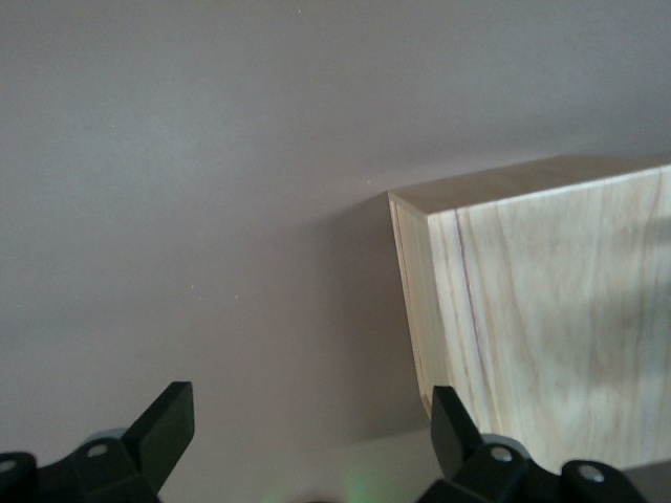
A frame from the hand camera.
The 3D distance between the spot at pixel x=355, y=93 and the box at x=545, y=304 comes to 35.3 centimetres.
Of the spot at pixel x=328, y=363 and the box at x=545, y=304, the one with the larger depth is the spot at pixel x=328, y=363.
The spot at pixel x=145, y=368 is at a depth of 63.0 centimetres.
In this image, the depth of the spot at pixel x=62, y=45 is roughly 51.0 centimetres.
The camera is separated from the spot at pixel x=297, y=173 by 56.8 centimetres.
